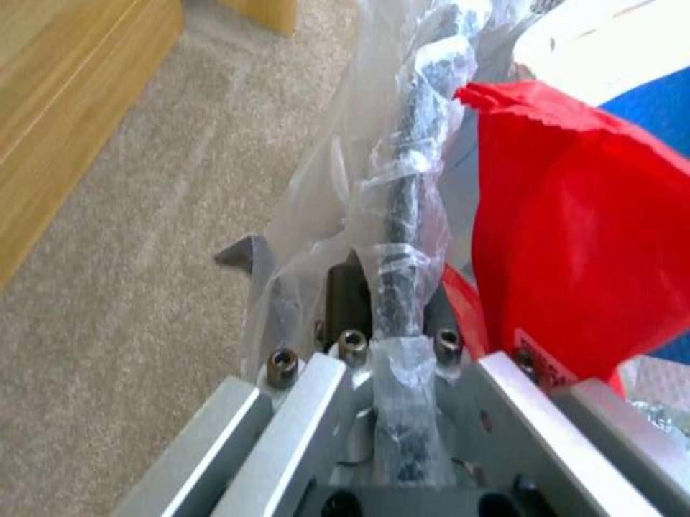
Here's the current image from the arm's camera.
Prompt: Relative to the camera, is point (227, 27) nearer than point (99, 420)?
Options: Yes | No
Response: No

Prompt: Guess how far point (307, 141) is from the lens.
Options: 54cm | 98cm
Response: 54cm

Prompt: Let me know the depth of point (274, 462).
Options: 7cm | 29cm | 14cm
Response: 7cm

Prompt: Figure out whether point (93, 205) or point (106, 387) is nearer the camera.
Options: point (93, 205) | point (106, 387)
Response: point (106, 387)

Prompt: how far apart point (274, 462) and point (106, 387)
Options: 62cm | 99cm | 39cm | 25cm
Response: 39cm

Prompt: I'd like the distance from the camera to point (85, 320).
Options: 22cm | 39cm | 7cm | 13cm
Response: 39cm

